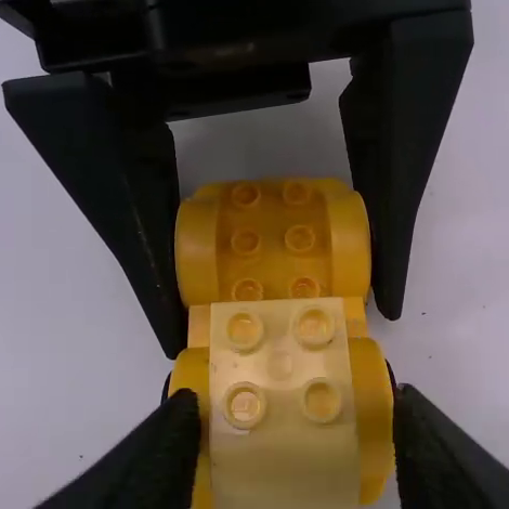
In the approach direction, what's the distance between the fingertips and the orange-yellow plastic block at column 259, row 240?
0.032 m
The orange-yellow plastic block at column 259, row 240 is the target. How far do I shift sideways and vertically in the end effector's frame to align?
left by 0.010 m and up by 0.027 m
